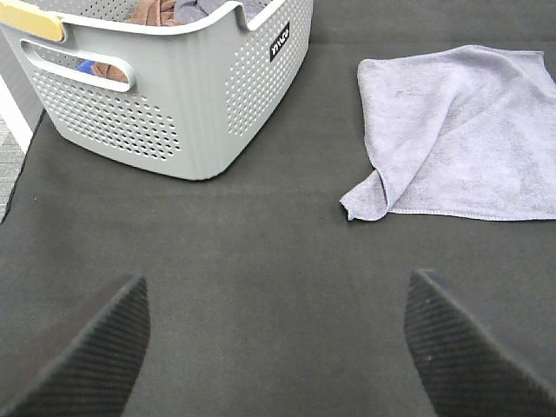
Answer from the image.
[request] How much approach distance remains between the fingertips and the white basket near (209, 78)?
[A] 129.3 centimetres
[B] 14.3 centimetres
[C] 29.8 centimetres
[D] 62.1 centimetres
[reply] C
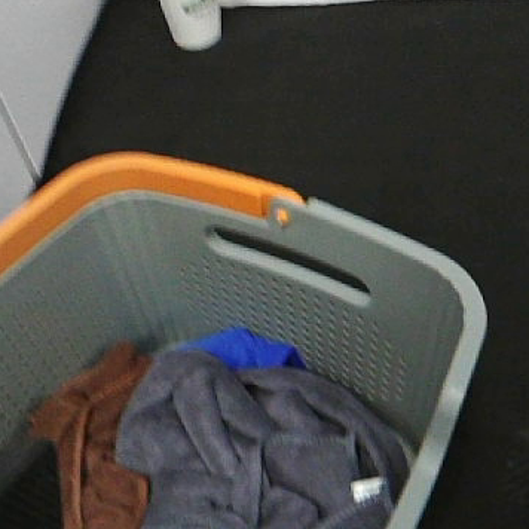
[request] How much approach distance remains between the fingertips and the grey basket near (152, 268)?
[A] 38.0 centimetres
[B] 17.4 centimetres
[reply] A
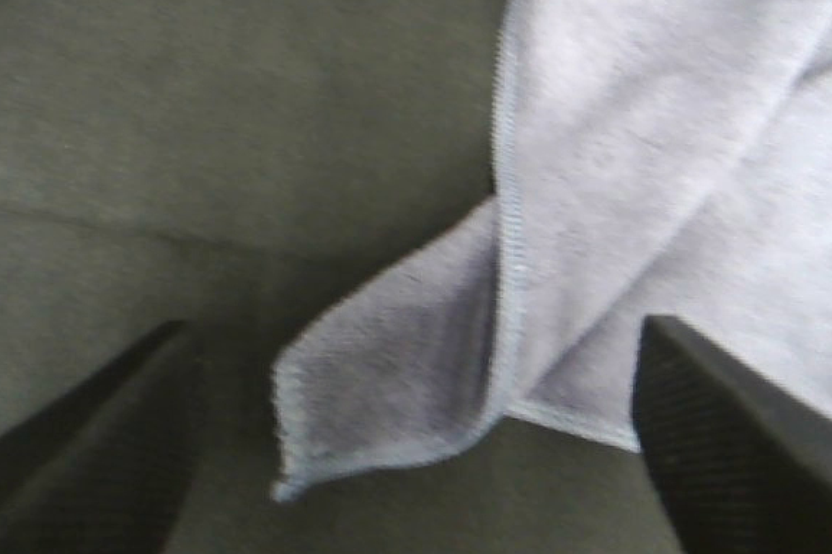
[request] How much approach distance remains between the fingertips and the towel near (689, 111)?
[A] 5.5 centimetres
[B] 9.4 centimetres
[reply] B
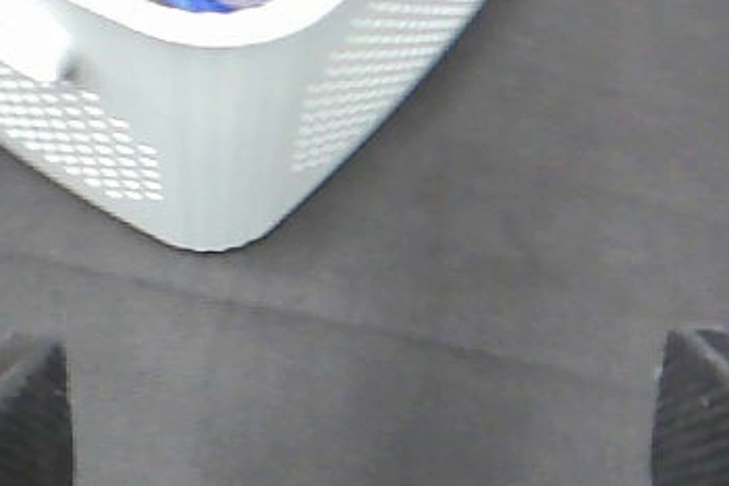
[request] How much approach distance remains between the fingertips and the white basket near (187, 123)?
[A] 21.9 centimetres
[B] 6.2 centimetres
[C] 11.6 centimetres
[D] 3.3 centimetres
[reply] A
